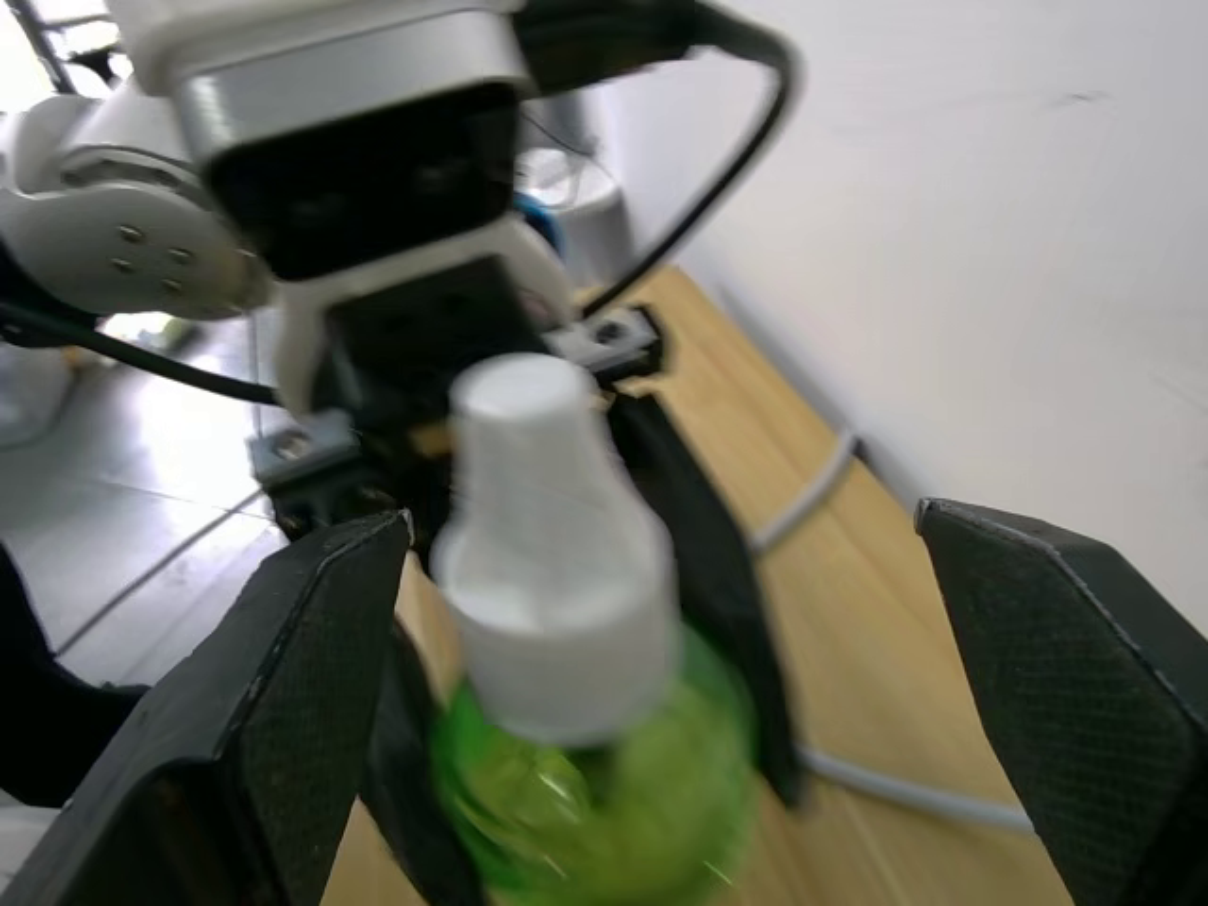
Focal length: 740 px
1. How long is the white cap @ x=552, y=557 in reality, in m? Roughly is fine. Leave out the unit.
0.05
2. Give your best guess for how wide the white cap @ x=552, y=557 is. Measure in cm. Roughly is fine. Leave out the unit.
3
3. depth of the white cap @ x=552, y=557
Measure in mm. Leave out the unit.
83
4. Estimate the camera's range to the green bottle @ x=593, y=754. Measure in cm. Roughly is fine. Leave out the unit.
9
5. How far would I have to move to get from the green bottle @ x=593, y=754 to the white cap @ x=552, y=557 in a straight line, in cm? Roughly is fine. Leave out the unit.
3
